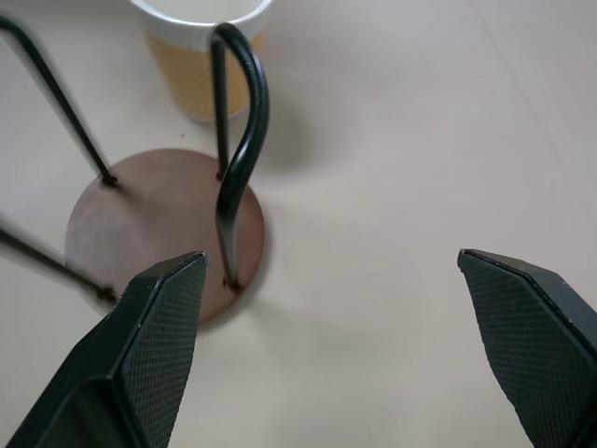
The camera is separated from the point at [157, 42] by 17.8 cm.
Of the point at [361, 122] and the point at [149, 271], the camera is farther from the point at [361, 122].
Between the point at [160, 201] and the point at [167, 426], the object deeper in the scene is the point at [160, 201].
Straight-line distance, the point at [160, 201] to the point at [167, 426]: 15.7 cm.
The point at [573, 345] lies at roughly 6.1 cm from the camera.
